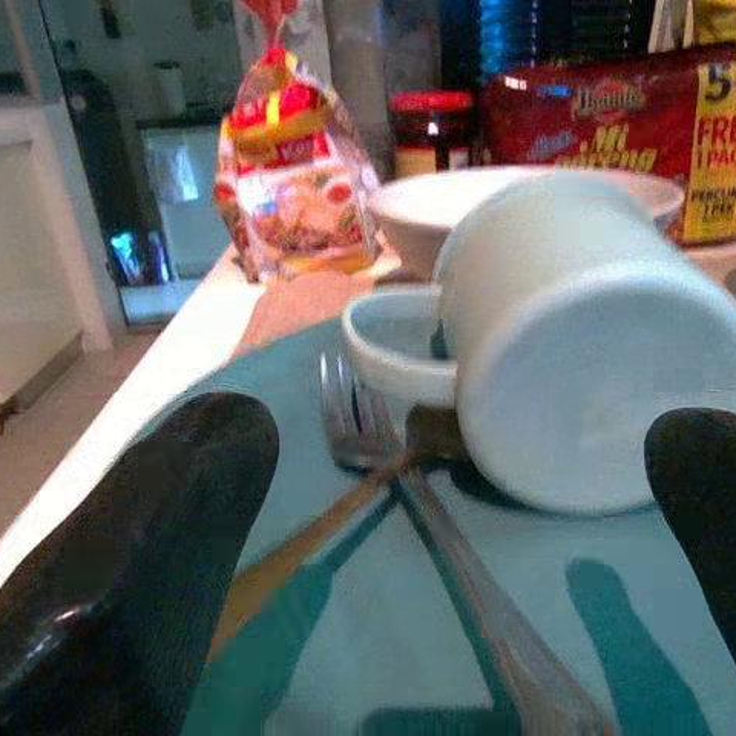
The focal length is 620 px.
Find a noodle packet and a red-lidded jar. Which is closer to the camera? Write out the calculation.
Noodle packet: at (293, 183), depth ≈ 39.7 cm
Red-lidded jar: at (433, 121), depth ≈ 44.1 cm
Depths: 39.7 < 44.1
Answer: noodle packet
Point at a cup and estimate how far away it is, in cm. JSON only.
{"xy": [583, 328], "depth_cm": 14.3}
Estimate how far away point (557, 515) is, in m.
0.176
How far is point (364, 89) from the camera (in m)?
0.481
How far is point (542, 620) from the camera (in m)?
0.146
